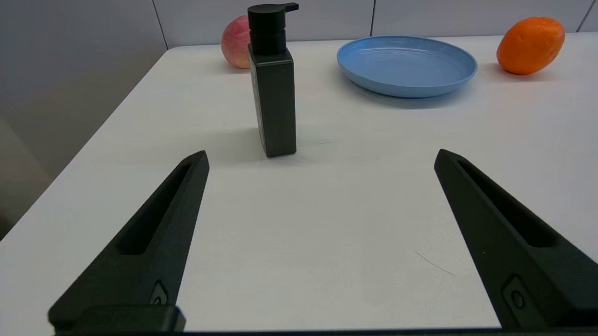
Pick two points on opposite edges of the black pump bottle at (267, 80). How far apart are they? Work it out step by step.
Real size ≈ 3.7 cm
Opposite edges: (252, 80), (294, 80)
Size in the image = 294 - 252 = 42 px
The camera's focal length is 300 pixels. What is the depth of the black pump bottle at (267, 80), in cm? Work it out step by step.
Depth = focal length × real size / size in the image = 300 × 3.7 / 42 = 26.4 cm
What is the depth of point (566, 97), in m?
0.400
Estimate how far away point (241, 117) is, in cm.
38.3
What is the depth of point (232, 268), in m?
0.222
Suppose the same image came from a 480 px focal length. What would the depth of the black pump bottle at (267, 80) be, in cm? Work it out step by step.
Depth = focal length × real size / size in the image = 480 × 3.7 / 42 = 42.3 cm
